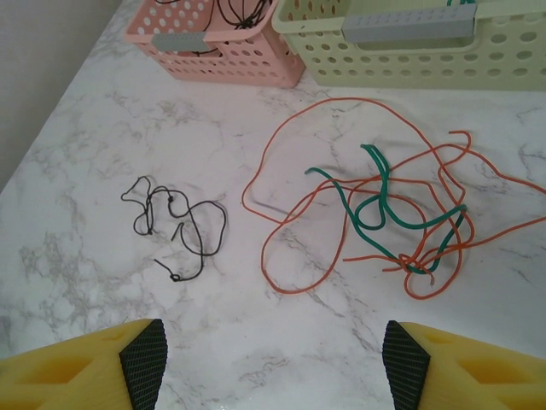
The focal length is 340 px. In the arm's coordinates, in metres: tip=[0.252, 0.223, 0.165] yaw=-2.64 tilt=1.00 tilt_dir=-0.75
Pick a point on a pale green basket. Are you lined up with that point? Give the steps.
Pale green basket: at (503, 57)
Spot straight below the gripper: (382, 361)
Error right in the picture ≈ 0.109 m
Error up in the picture ≈ 0.173 m
Picture right, in the arm's axes = (cos(yaw), sin(yaw)) = (cos(-2.64), sin(-2.64)) = (-0.877, -0.481)
Picture up, in the arm's axes = (-sin(yaw), cos(yaw)) = (0.481, -0.877)
Move = error right × picture right + error up × picture up = 0.109 × (-0.877, -0.481) + 0.173 × (0.481, -0.877) = (-0.012, -0.204) m
New position = tip + move = (0.252, 0.223) + (-0.012, -0.204) = (0.240, 0.019) m
Length of the move = √((-0.012)² + (-0.204)²) = 0.204 m
Lined up (within 0.02 m)? 0.204 ≥ 0.02, so no
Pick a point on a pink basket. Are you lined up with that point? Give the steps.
Pink basket: at (252, 55)
Spot straight below the gripper: (382, 361)
Error right in the picture ≈ -0.069 m
Error up in the picture ≈ 0.258 m
Picture right, in the arm's axes = (cos(yaw), sin(yaw)) = (cos(-2.64), sin(-2.64)) = (-0.877, -0.481)
Picture up, in the arm's axes = (-sin(yaw), cos(yaw)) = (0.481, -0.877)
Move = error right × picture right + error up × picture up = -0.069 × (-0.877, -0.481) + 0.258 × (0.481, -0.877) = (0.185, -0.193) m
New position = tip + move = (0.252, 0.223) + (0.185, -0.193) = (0.437, 0.030) m
Length of the move = √(0.185² + (-0.193)²) = 0.267 m
Lined up (within 0.02 m)? 0.267 ≥ 0.02, so no
